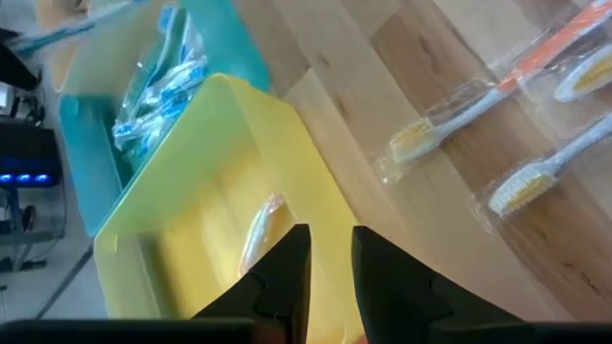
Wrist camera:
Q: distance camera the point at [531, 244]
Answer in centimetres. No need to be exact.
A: ~18 centimetres
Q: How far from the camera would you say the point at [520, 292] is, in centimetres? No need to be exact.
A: ~19 centimetres
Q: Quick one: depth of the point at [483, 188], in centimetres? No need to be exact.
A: ~20 centimetres
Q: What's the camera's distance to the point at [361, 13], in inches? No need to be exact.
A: ~10 inches
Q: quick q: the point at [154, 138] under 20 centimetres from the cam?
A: no
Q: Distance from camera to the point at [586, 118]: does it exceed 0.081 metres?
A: yes
